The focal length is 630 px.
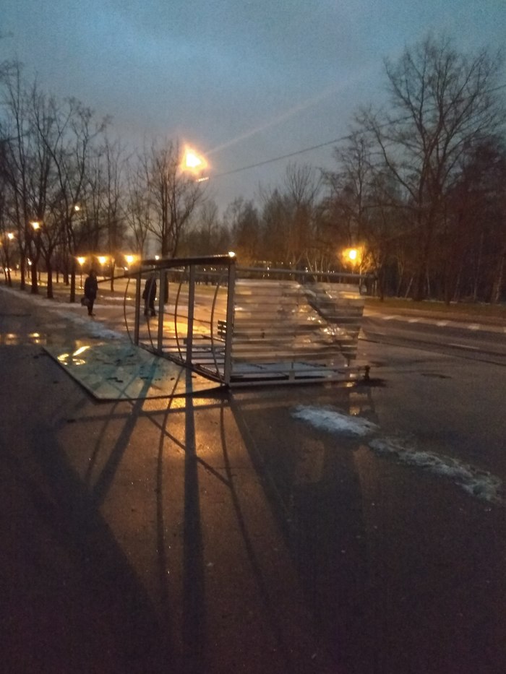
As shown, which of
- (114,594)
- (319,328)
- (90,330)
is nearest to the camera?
(114,594)

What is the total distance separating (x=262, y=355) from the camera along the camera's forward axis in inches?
379

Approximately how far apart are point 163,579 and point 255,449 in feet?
9.30

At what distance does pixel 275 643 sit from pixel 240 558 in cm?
95

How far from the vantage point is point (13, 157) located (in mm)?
30797

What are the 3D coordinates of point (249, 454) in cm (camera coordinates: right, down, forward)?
(-3, 120, 644)

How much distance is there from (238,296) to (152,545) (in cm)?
545

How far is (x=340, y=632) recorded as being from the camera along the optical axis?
3354mm

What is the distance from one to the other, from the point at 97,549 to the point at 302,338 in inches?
247

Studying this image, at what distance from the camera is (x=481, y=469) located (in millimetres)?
6207

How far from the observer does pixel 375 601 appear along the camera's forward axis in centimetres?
368

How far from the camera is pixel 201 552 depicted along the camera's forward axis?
4.21 m

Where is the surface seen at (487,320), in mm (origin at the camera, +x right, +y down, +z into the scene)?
(11944, -847, 31922)

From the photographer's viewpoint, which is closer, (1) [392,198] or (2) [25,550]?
(2) [25,550]

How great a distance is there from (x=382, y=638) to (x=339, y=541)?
114 centimetres

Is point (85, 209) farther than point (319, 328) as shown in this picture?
Yes

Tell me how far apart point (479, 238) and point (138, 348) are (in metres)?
43.2

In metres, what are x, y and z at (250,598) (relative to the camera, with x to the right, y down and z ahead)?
(-0.01, 1.52, 3.65)

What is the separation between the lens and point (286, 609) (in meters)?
3.55

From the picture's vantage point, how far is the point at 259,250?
55.6 metres

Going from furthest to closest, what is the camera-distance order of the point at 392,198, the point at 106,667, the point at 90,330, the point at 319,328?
1. the point at 392,198
2. the point at 90,330
3. the point at 319,328
4. the point at 106,667

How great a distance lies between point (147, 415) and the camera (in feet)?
25.7

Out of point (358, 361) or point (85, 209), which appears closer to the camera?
point (358, 361)
